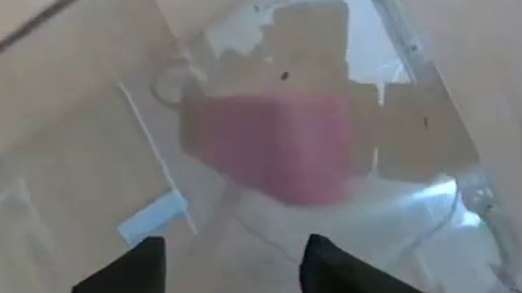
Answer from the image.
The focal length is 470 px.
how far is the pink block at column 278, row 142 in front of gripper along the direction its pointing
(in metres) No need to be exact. Roughly 0.07 metres.
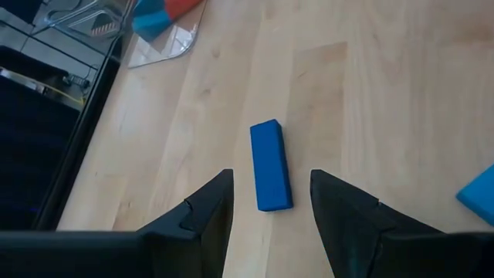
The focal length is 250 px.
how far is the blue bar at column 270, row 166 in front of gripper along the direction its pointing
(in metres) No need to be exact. Roughly 0.08 metres.
